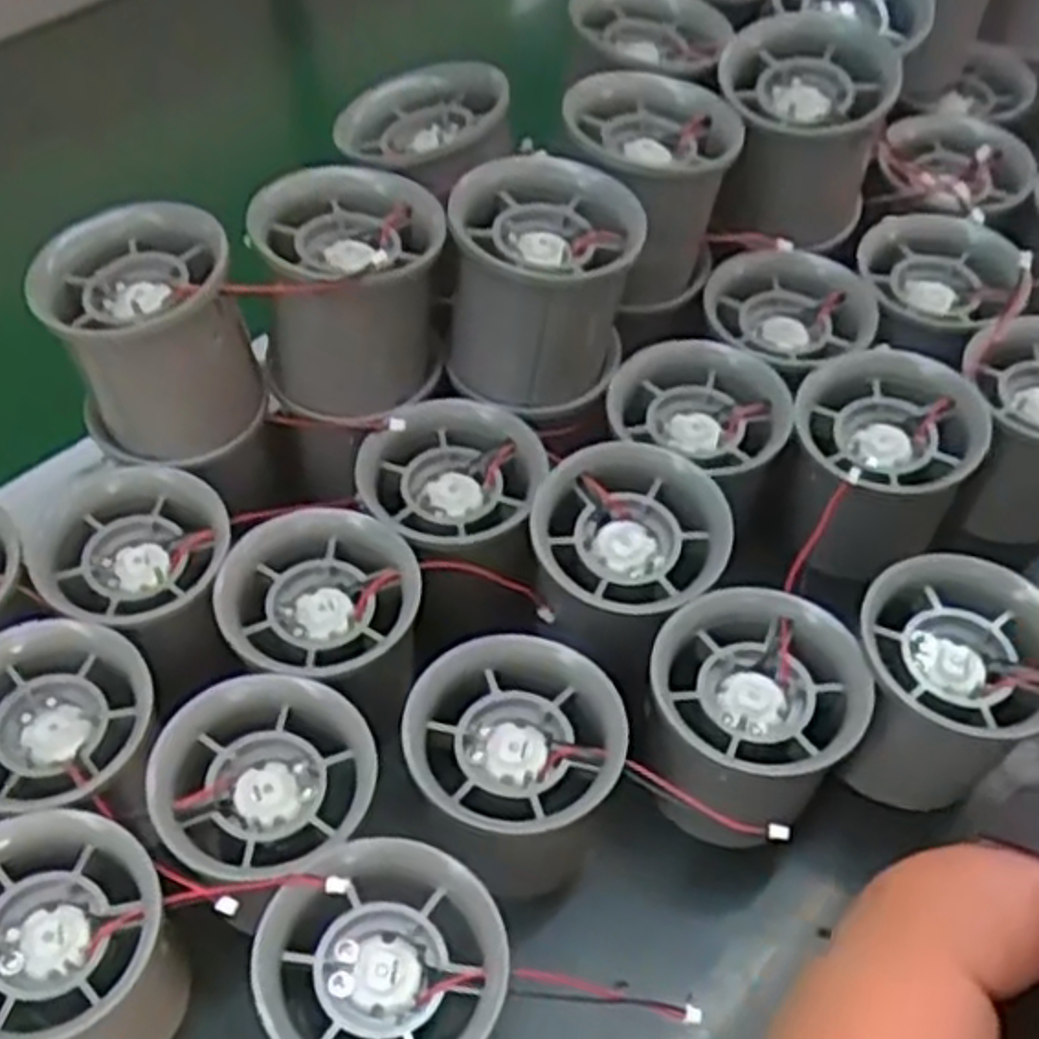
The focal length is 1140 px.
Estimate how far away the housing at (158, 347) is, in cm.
33.5
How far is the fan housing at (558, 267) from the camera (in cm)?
34.6
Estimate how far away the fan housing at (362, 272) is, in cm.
34.7
